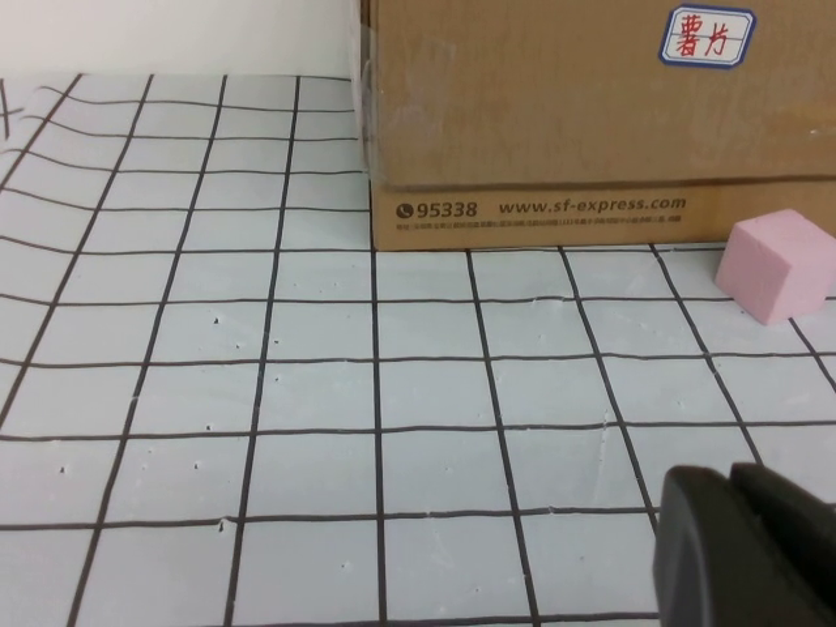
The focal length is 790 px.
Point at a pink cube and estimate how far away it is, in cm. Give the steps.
Location: (779, 265)
Endpoints: (730, 233), (825, 299)
Span in the image = √((825 - 730)² + (299 - 233)²) = 116 px
Real span ≈ 5.2 cm
Distance = focal length × real span / span in the image = 790 × 5.2 / 116 = 35.4 cm
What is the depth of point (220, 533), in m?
0.271
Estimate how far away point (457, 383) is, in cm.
32.9
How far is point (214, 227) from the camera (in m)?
0.410
